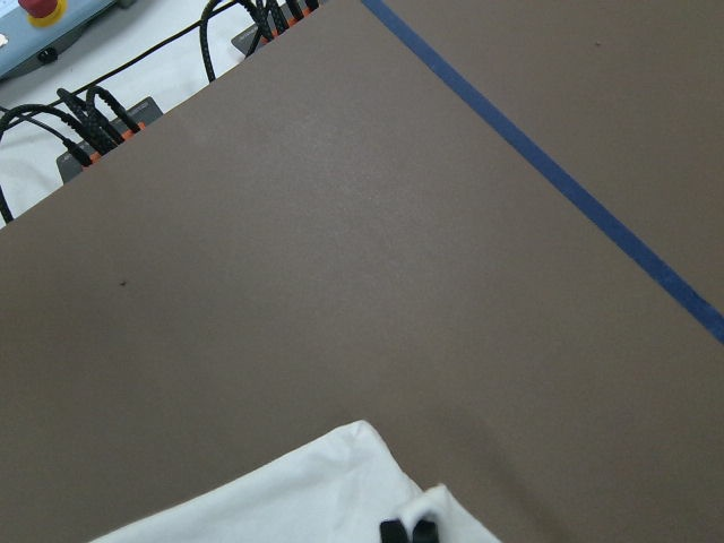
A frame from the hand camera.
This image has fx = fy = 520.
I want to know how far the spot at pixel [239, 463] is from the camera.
24.2 centimetres
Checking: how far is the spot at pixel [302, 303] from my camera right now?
26.5 centimetres
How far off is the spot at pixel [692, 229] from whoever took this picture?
25.3 centimetres
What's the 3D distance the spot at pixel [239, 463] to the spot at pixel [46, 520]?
9.5 centimetres
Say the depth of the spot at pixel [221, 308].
27.0 centimetres
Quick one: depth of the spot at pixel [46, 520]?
24.4 centimetres
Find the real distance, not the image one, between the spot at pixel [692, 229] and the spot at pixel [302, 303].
19.4 centimetres
